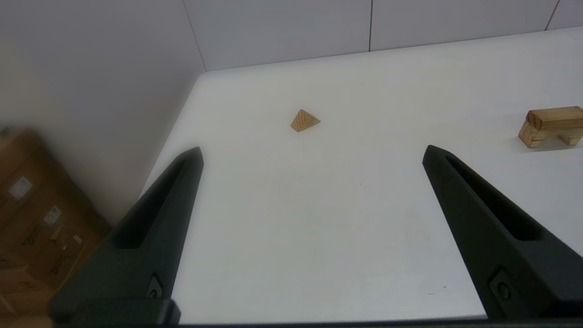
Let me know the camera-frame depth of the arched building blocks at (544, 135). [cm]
The scene depth at the arched building blocks at (544, 135) is 39 cm.
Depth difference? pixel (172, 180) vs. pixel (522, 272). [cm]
Taking pixel (522, 272) as the reference, pixel (172, 180) is farther away by 3 cm.
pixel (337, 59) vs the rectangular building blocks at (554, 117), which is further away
Of pixel (337, 59) and the rectangular building blocks at (554, 117), the one with the larger depth is pixel (337, 59).
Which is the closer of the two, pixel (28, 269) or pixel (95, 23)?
From the camera's viewpoint, the closer of pixel (28, 269) and pixel (95, 23) is pixel (95, 23).
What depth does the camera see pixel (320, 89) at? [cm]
From where the picture was taken, pixel (320, 89) is about 59 cm away.
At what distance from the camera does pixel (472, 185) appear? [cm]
The range from the camera to pixel (472, 185) is 10 cm.
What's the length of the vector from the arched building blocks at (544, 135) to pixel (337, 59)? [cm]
Pixel (337, 59) lies at a distance from the arched building blocks at (544, 135) of about 43 cm.
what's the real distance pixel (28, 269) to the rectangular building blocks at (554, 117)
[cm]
The straight-line distance between pixel (28, 269) and the rectangular building blocks at (554, 117) is 128 cm.
